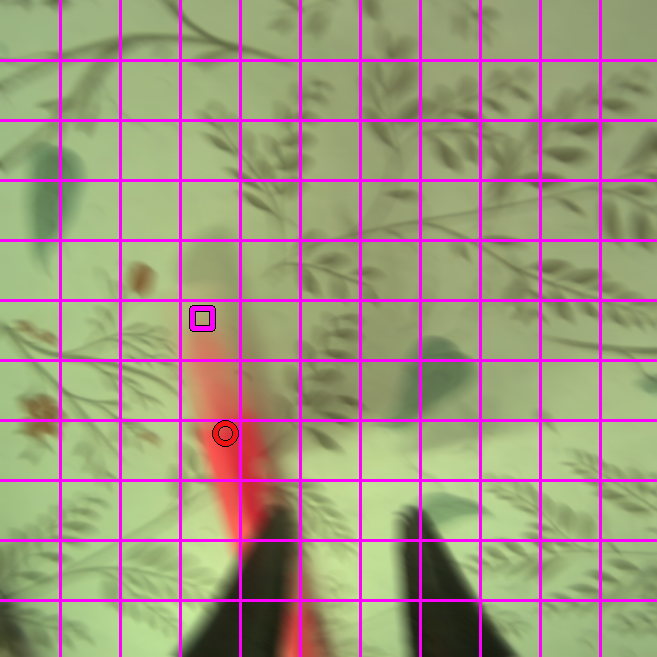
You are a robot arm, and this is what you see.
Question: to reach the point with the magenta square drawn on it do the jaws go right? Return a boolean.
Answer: False

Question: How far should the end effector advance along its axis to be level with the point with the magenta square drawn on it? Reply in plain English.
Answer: Roughly 1.4 inches.

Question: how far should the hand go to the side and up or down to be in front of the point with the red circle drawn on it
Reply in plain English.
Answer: Correction is 1.3 inches left and 0.5 inches up.

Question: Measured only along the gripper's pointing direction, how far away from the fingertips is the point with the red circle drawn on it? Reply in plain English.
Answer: It's 0.8 inches.

